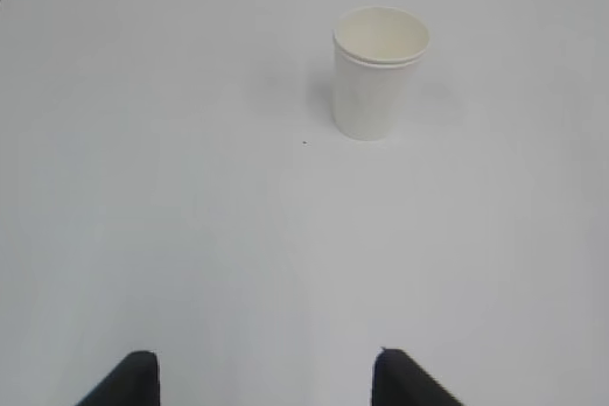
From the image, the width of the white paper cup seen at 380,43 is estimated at 6.0 centimetres.
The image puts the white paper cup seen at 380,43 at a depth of 48.0 centimetres.
